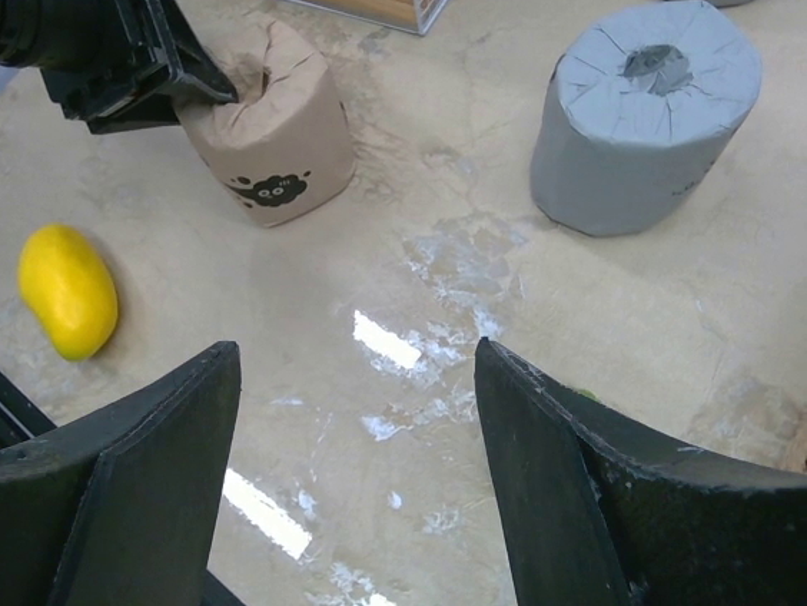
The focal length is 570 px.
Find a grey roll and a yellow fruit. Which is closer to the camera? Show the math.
Grey roll: pixel (653, 90), depth ≈ 31.2 cm
Yellow fruit: pixel (67, 290), depth ≈ 41.8 cm
Compare the depths: 31.2 < 41.8
Closer: grey roll
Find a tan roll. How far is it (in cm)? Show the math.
Pixel: (278, 146)
Opposite edges: (226, 46), (319, 204)
Apparent span = √((319 - 226)² + (204 - 46)²) = 183 px
Actual span ≈ 13.1 cm
Distance = focal length · actual span / apparent span = 570 · 13.1 / 183 = 40.8 cm
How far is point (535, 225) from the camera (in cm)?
41.4
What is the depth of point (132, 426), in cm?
8.8
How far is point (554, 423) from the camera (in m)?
0.088
